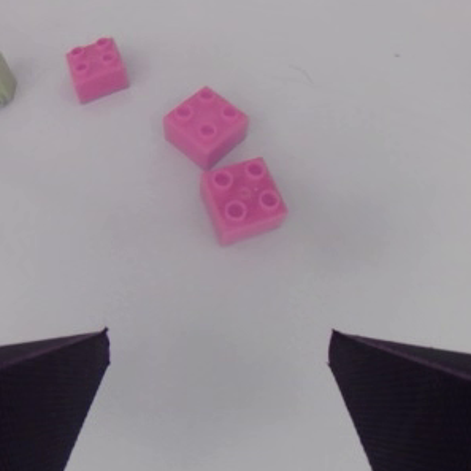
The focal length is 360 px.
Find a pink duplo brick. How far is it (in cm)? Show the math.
Pixel: (243, 200)
Edges: (230, 165), (255, 234)
Apparent span = √((255 − 230)² + (234 − 165)²) = 73 px
Physical span ≈ 3.4 cm
Depth = focal length × physical span / apparent span = 360 × 3.4 / 73 = 16.8 cm
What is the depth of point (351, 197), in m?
0.187
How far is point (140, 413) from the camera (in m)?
0.148
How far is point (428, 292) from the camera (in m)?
0.175
